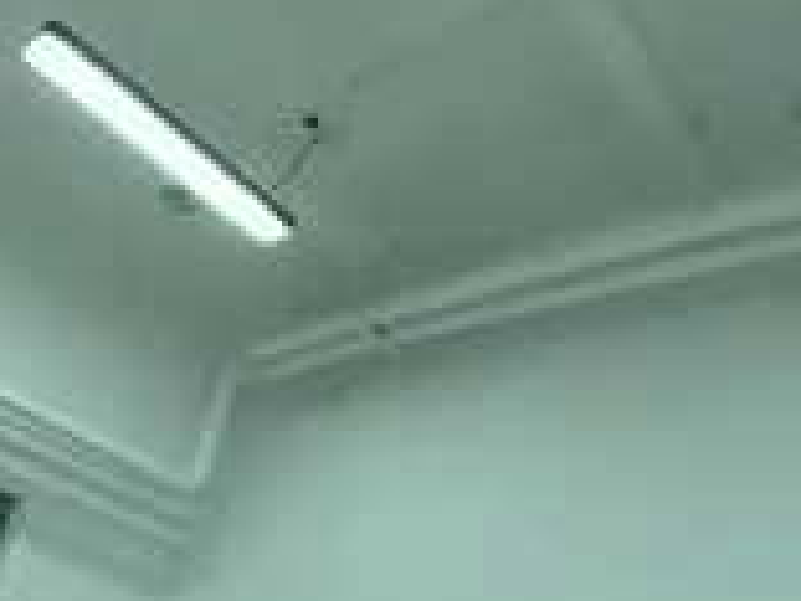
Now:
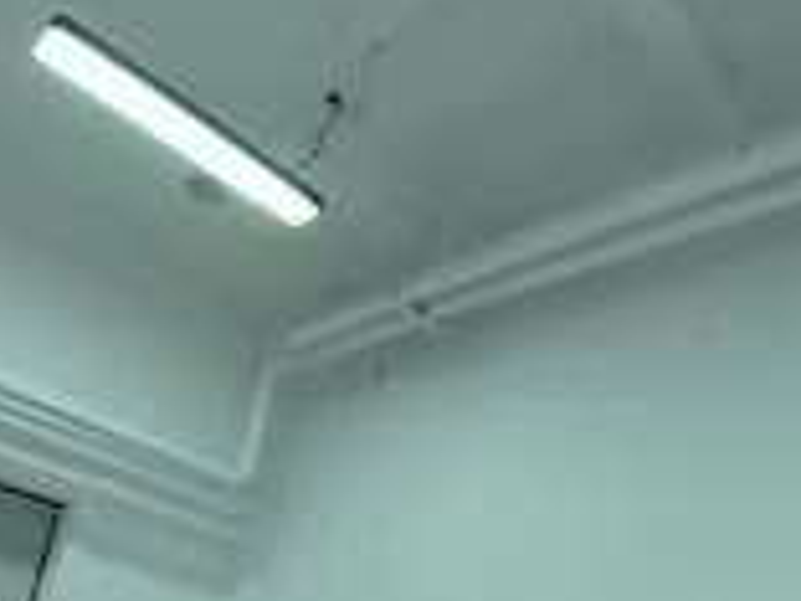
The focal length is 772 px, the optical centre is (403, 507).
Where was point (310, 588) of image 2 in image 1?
[253, 597]
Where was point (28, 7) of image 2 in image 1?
[20, 8]
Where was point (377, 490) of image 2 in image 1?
[326, 507]
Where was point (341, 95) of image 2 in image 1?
[319, 120]
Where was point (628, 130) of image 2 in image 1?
[594, 178]
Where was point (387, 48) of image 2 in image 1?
[369, 80]
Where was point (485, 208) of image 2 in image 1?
[450, 239]
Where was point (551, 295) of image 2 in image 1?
[508, 330]
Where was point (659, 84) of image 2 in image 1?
[627, 137]
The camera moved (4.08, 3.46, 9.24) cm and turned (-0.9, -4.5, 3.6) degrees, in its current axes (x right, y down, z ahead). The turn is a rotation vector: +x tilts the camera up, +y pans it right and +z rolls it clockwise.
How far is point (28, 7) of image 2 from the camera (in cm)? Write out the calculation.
Same point in image 1: (20, 8)
Lens distortion: too large to triangulate
Depth by eye ~ 247.0 cm
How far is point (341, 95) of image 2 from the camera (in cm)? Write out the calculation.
Same point in image 1: (319, 120)
Lens distortion: too large to triangulate
Depth by eye ~ 295.1 cm
